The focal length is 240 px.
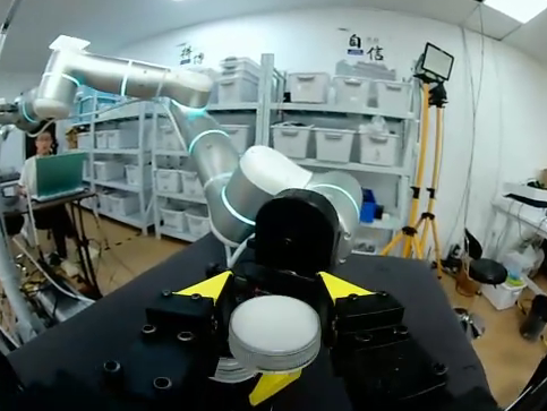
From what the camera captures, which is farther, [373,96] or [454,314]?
[373,96]

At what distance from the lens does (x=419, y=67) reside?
3.724 feet

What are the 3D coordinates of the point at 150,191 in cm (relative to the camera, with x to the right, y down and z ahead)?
(-135.4, -13.4, 237.0)

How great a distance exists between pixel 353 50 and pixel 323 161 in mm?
1243

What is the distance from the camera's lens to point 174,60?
96.03 inches

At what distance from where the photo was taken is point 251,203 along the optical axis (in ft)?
1.163

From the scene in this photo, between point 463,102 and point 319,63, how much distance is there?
4.921 feet

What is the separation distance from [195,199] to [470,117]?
8.992 feet

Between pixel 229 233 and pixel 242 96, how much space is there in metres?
1.685

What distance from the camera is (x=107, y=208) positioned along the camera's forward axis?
2510 millimetres

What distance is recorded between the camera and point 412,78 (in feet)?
4.335

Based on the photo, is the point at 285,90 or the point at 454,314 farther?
the point at 285,90

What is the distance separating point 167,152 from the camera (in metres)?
2.056

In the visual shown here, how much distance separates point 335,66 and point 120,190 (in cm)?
291.1

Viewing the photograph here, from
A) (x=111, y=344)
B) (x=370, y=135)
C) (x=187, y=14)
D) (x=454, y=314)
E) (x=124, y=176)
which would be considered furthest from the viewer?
(x=124, y=176)

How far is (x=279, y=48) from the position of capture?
6.724 feet

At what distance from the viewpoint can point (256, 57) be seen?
2.145 meters

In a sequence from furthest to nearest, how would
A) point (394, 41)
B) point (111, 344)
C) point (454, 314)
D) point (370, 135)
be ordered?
point (394, 41)
point (370, 135)
point (454, 314)
point (111, 344)

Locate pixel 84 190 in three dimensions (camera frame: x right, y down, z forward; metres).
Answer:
(-1.145, -0.069, 1.109)

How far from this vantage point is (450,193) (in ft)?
6.060

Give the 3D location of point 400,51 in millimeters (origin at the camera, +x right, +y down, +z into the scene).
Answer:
(1218, -1456, 1693)

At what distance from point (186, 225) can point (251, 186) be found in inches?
76.04

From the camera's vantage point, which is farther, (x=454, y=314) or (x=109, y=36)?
(x=109, y=36)
